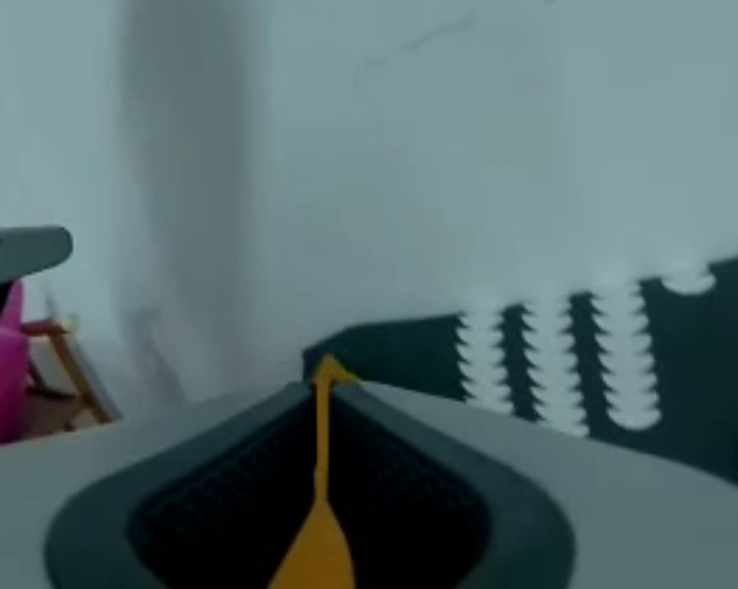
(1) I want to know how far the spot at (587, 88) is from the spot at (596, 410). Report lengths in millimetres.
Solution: 290 millimetres
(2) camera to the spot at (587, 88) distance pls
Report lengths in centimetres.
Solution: 31.3 centimetres
